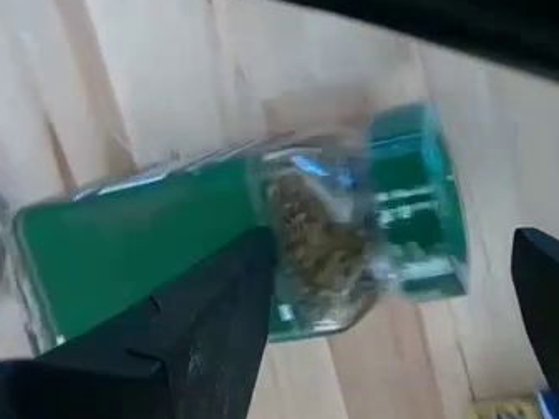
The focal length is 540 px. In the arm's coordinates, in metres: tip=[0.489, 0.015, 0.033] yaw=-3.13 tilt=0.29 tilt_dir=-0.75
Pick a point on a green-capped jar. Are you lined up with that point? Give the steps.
Green-capped jar: at (301, 247)
Spot straight below the gripper: (400, 242)
Offset right in the image ≈ -0.021 m
Offset up in the image ≈ -0.001 m
Image right, in the arm's axes = (cos(yaw), sin(yaw)) = (cos(-3.13), sin(-3.13)) = (-1.000, -0.012)
Image up, in the arm's axes = (-sin(yaw), cos(yaw)) = (0.012, -1.000)
Move = offset right × image right + offset up × image up = -0.021 × (-1.000, -0.012) + (-0.001) × (0.012, -1.000) = (0.021, 0.001) m
New position = tip + move = (0.489, 0.015) + (0.021, 0.001) = (0.510, 0.016) m
Distance to move = √(0.021² + 0.001²) = 0.021 m
Lined up (within 0.02 m)? 0.021 ≥ 0.02, so no
